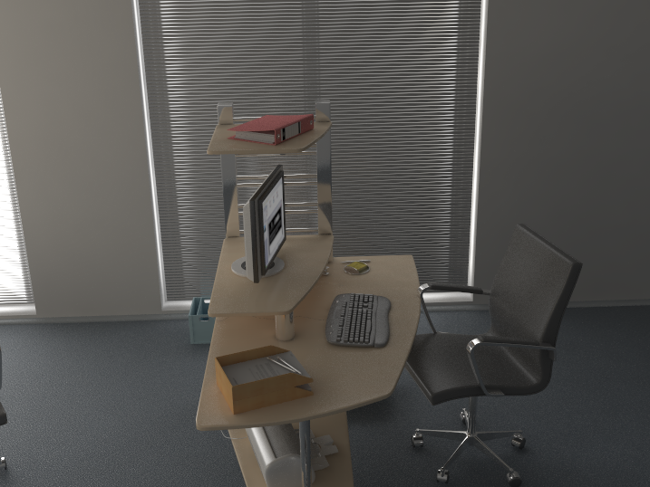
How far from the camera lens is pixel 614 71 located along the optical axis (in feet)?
15.3

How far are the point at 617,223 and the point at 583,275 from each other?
0.40 m

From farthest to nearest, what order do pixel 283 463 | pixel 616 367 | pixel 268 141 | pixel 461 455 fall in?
pixel 616 367, pixel 461 455, pixel 268 141, pixel 283 463

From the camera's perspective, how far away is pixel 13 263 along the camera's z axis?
5.07m

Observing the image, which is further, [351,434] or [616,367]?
[616,367]

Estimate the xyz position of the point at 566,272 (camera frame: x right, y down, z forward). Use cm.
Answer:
(99, 12, 333)

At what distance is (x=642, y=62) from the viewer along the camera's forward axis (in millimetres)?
4660

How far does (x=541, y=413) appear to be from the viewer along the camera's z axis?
13.6 feet

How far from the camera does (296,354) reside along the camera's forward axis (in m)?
3.28

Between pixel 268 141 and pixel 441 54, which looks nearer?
pixel 268 141

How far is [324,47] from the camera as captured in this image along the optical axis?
15.2 ft

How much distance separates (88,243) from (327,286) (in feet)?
6.08

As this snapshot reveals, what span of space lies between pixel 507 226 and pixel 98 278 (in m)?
2.58

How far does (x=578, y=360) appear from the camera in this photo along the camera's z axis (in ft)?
15.1

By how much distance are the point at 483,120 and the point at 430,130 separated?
0.32 m

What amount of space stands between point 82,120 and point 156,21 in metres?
0.73

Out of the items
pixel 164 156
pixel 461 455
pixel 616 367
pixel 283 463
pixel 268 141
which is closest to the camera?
pixel 283 463

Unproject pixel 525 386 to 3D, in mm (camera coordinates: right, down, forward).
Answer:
(858, 610, 3475)

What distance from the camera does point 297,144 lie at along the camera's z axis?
11.4ft

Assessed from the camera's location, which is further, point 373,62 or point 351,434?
point 373,62

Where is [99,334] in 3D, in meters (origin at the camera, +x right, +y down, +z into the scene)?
(-1.40, 0.56, 4.99)

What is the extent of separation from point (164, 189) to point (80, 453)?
1.70 metres

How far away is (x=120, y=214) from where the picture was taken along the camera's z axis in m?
4.90
